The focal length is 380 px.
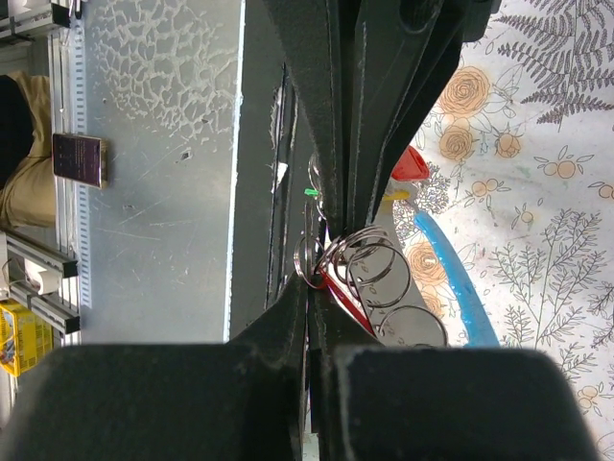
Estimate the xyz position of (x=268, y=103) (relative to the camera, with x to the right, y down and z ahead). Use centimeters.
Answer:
(-4.6, -14.3, 40.8)

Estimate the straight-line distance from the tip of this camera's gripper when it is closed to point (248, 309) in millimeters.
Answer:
331

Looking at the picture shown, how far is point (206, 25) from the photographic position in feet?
1.458

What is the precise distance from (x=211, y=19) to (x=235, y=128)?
13.3cm

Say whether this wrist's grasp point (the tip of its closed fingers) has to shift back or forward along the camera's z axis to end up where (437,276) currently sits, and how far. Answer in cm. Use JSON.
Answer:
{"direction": "forward", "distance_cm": 18.7}

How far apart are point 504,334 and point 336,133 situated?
0.918 ft

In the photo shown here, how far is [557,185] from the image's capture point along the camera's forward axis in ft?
0.914

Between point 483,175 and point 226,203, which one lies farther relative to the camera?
point 226,203

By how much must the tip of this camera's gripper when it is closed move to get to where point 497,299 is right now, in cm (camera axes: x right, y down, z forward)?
(15.7, 3.5, 16.3)

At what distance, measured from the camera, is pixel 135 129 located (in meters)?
0.543

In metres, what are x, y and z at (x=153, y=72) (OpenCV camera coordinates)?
(-0.215, -0.221, 0.508)

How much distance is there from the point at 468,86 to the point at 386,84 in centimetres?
24.9

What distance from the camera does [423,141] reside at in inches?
12.92

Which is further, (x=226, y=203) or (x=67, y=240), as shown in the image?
(x=67, y=240)

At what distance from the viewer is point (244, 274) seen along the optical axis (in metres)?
0.460

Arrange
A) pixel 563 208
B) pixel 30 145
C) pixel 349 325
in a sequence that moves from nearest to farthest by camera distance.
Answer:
1. pixel 349 325
2. pixel 563 208
3. pixel 30 145

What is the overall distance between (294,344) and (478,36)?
0.122 meters

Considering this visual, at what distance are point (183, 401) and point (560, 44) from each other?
0.338 m

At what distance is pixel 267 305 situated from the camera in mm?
448

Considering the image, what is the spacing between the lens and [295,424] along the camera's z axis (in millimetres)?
64

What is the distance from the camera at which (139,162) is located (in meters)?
0.549

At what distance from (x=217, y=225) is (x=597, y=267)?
38.7 cm

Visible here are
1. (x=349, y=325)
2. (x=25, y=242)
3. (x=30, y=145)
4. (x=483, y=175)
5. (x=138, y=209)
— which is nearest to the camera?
(x=349, y=325)

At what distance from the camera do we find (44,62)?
0.716 metres

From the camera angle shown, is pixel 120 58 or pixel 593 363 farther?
pixel 120 58

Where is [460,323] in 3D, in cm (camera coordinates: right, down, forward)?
(13.2, 7.8, 33.1)

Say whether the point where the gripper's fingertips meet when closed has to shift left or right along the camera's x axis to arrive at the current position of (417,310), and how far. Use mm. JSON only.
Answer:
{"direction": "right", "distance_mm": 39}
